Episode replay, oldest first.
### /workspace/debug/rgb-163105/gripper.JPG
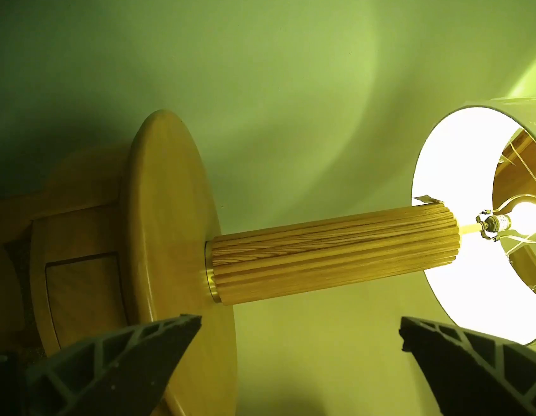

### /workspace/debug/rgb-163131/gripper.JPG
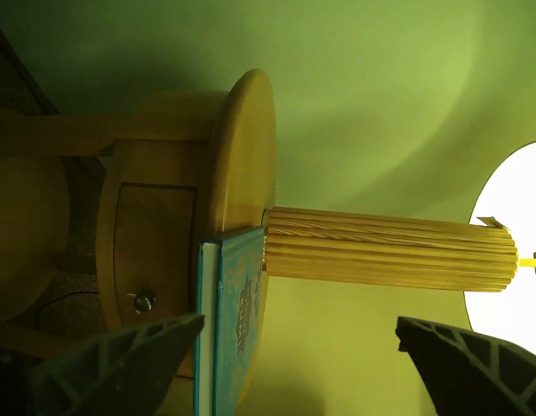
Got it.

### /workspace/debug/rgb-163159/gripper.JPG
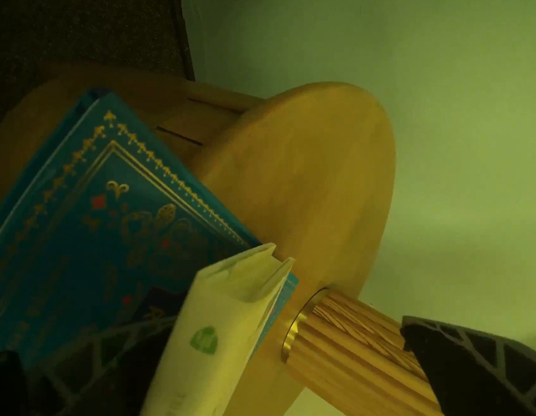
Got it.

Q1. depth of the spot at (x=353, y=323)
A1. 30.9 centimetres

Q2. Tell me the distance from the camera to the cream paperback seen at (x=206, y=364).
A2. 7.7 centimetres

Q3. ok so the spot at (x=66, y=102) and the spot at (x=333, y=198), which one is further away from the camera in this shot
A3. the spot at (x=66, y=102)

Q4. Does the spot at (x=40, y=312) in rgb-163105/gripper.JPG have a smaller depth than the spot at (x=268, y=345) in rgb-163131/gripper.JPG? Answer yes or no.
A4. yes

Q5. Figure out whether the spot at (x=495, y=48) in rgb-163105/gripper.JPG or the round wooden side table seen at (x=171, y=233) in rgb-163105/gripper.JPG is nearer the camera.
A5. the round wooden side table seen at (x=171, y=233) in rgb-163105/gripper.JPG

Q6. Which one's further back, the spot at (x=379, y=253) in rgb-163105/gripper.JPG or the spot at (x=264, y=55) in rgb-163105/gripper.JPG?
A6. the spot at (x=264, y=55) in rgb-163105/gripper.JPG

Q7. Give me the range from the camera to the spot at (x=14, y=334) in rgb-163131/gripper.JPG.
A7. 41.0 centimetres

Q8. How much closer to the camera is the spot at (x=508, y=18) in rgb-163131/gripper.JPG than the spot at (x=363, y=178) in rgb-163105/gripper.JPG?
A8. 56.7 centimetres

